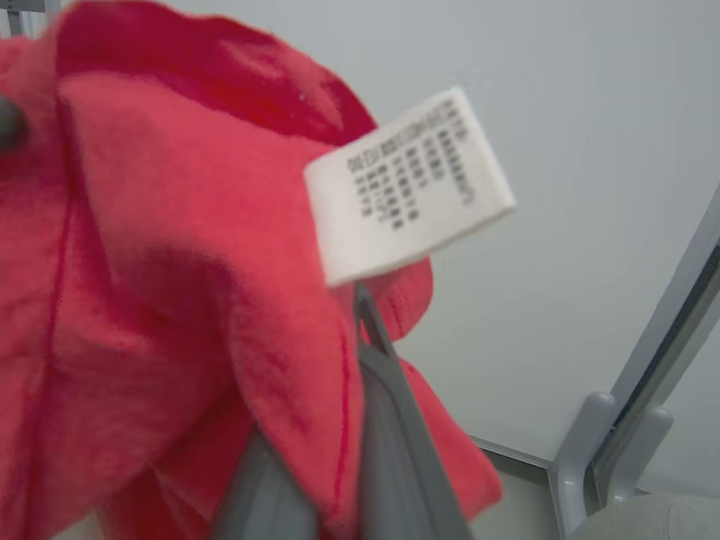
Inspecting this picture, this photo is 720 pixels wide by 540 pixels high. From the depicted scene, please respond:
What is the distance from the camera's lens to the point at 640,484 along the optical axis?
2.061ft

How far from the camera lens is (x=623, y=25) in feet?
1.38

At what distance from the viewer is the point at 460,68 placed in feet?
1.57

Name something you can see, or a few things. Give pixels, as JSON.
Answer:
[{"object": "tag", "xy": [407, 184]}, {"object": "red cloth", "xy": [153, 309]}]

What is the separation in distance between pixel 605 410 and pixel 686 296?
0.20m

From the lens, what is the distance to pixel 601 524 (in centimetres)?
35.9

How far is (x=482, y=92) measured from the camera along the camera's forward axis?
19.01 inches

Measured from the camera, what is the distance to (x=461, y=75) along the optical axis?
483mm

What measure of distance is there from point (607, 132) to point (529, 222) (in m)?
0.13

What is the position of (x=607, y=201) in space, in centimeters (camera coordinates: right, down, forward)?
(30.3, -8.4, 49.0)

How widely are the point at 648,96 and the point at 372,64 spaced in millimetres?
319

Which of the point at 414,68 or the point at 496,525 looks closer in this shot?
the point at 414,68

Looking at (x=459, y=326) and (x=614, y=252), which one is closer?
(x=614, y=252)

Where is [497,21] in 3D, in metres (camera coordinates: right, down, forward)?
(0.156, -0.285, 0.452)

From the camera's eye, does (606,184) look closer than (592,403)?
Yes

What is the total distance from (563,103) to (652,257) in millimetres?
223

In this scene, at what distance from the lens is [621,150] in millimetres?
465

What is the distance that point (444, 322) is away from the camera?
0.61m
